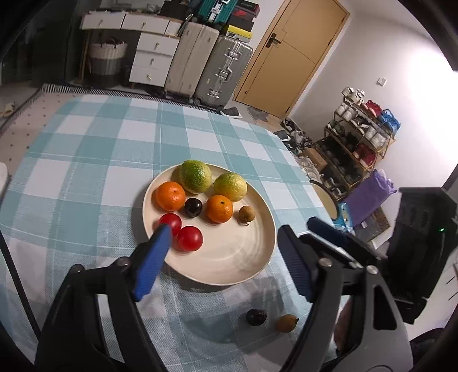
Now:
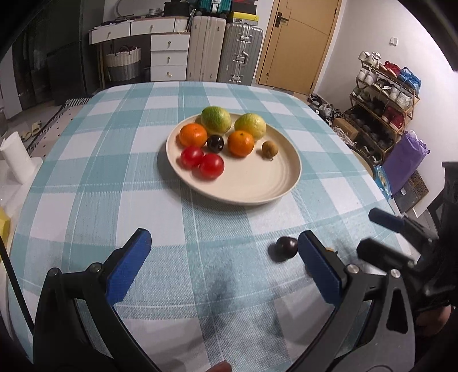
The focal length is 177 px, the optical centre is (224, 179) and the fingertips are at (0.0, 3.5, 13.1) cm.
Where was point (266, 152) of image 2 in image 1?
[243, 218]
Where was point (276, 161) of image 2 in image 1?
[252, 226]
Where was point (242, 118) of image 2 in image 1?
[224, 178]
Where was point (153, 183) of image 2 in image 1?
[128, 250]
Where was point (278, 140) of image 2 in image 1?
[256, 202]
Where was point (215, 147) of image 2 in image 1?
[193, 214]
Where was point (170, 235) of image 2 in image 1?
[152, 309]
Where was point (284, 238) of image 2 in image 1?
[254, 311]
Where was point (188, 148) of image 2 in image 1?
[165, 214]
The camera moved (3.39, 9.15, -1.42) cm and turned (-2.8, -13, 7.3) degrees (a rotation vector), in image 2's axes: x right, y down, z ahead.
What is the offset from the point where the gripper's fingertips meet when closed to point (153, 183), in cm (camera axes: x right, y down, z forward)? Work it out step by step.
Match in image 1: (128, 250)
Lens distortion: too large to triangulate
Estimated depth ≈ 23.6 cm
Right of the camera ≈ -10.1 cm
Down from the camera ≈ 0.6 cm
Offset = (right, down, depth) − fingertips = (-10.1, 0.6, 23.6) − (0.0, 3.5, 13.1) = (-10.1, -2.9, 10.5) cm
Between the fingers? no
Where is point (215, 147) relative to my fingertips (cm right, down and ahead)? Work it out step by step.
Match in image 1: (193, 214)
Lens distortion: small
Without the rotation = (193, 214) rotated by (2.8, 13, -7.3) degrees = (238, 206)
Disparity in y = 206 − 147 = 59 px
Pixels from centre = 206 − 179 = 27 px
Depth = (focal length × move down − pixels from centre × move ahead) / disparity = (177 × 9.15 − 27 × (-1.42)) / 59 = (1619.55 − (-38.34)) / 59 = 1657.89 / 59 = 28.1 cm
Right of the camera = (x − centre x) × depth / focal length = (215 − 224) × 28.1 / 177 = -1.4 cm
Down from the camera = (y − centre y) × depth / focal length = (147 − 179) × 28.1 / 177 = -5.1 cm
Offset = (right, down, depth) − fingertips = (-1.4, -5.1, 28.1) − (0.0, 3.5, 13.1) = (-1.4, -8.6, 15.0) cm
Between the fingers? no
